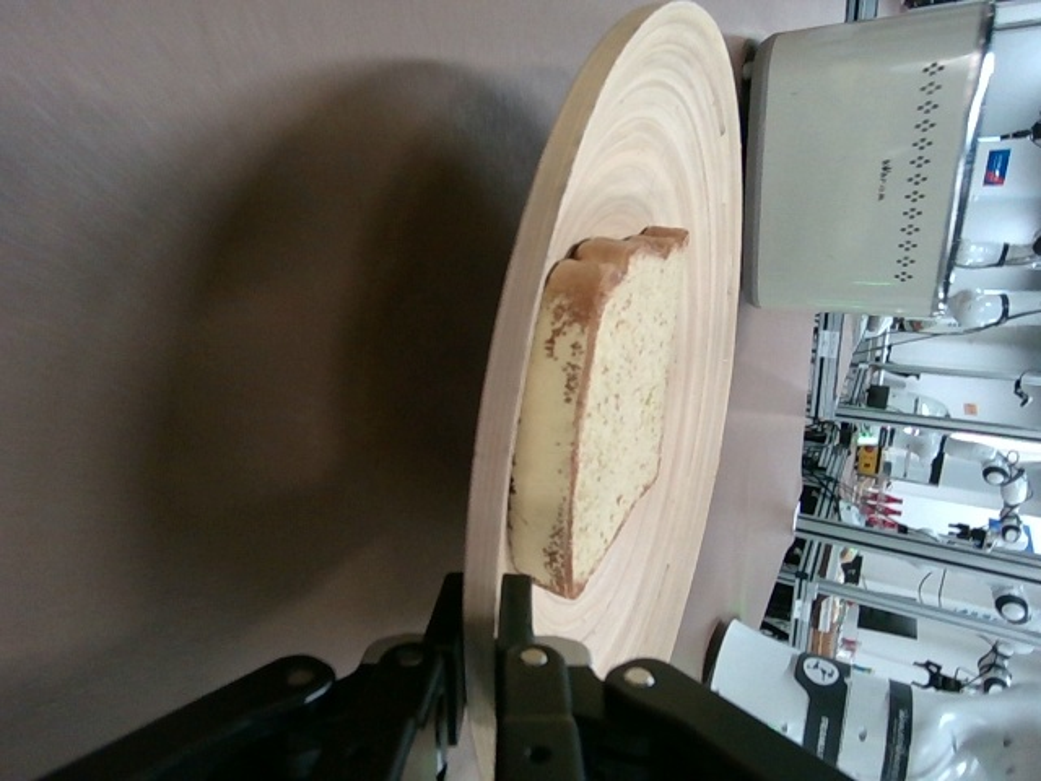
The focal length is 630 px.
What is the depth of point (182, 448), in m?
0.151
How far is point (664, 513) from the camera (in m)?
0.319
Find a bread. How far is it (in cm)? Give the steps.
Pixel: (612, 407)
Edge pixels: (568, 597), (615, 240)
Size in pixels = √((615 − 568)² + (597 − 240)²) = 360 px
Physical size ≈ 10.6 cm
Depth = focal length × physical size / size in pixels = 630 × 10.6 / 360 = 18.6 cm
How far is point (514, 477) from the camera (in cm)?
17.1
